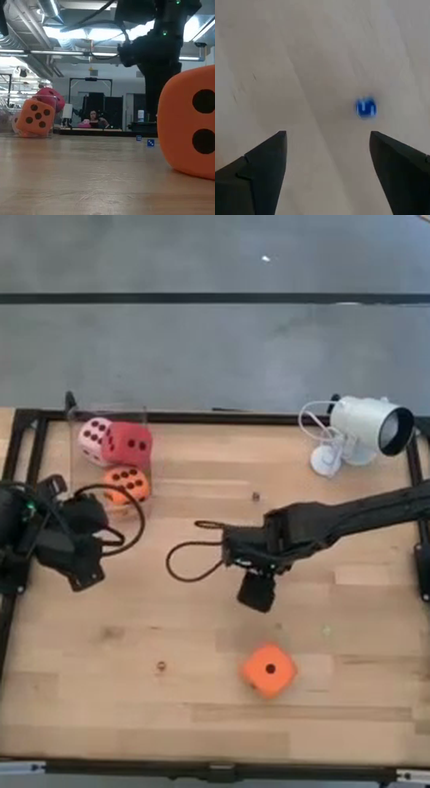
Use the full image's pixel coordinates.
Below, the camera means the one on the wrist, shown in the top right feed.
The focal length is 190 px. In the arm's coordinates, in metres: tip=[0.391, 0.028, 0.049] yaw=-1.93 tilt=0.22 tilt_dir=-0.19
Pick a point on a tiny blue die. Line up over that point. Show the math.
Tiny blue die: at (366, 107)
Where the gripper would land: (327, 118)
Error right in the picture ≈ 0.033 m
Error up in the picture ≈ 0.010 m
Picture right, in the arm's axes = (cos(yaw), sin(yaw)) = (cos(-1.93), sin(-1.93)) = (-0.352, -0.936)
Picture up, in the arm's axes = (-sin(yaw), cos(yaw)) = (0.936, -0.352)
Move = error right * picture right + error up * picture up = 0.033 * (-0.352, -0.936) + 0.010 * (0.936, -0.352) = (-0.002, -0.034) m
New position = tip + move = (0.391, 0.028) + (-0.002, -0.034) = (0.389, -0.006) m
Distance to move = sqrt((-0.002)^2 + (-0.034)^2) = 0.034 m
Lined up to begin with (within 0.02 m)? 0.034 >= 0.02, so no
